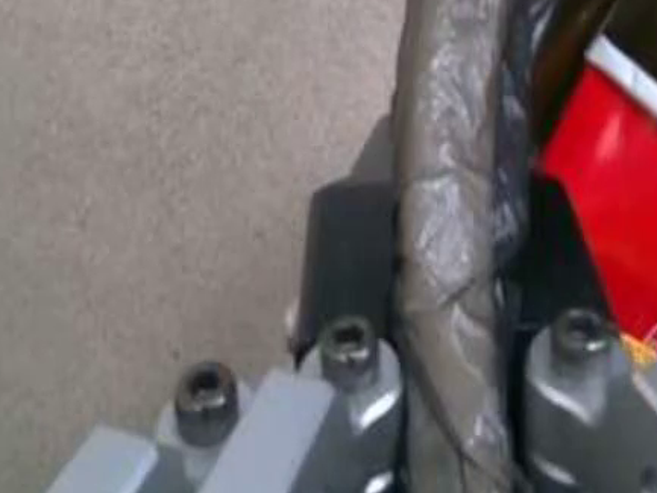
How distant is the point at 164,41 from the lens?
463mm

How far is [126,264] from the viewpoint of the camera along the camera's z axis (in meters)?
0.434

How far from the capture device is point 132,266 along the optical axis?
43.5cm

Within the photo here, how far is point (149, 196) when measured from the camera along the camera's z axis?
0.444 meters

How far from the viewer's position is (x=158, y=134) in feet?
1.482

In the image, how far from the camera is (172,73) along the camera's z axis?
1.507 feet
